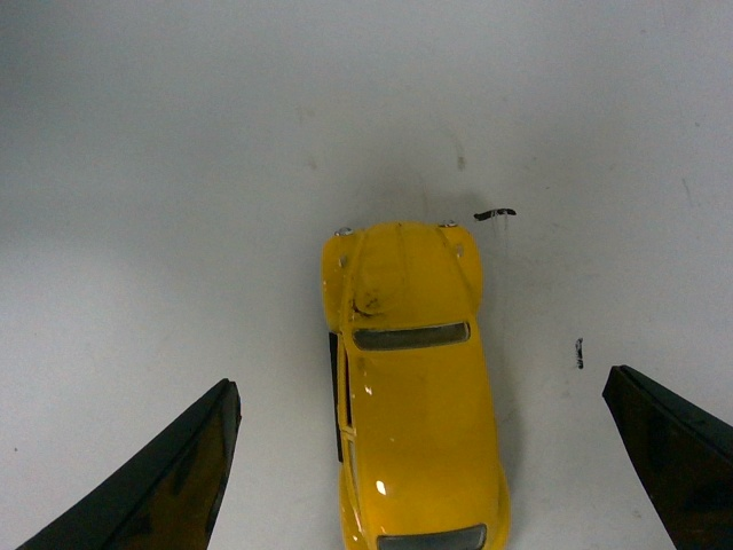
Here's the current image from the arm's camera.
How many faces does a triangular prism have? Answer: Five faces
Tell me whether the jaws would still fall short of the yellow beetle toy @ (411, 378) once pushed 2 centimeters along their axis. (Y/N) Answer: N
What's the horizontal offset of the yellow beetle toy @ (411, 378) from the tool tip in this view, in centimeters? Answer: 0.3 centimeters right
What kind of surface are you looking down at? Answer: It is a plain, pale greyish-white surface with a few dark marks and smudges.
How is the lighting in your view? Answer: The lighting is soft and somewhat dim, with the upper left corner darker and small bright reflections on the shiny paint.
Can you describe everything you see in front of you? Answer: I see a yellow toy car seen from above, resting on a pale surface with a few black marks and faint smudges. The dark tips of my gripper come in from the lower left and lower right, on either side of the car.
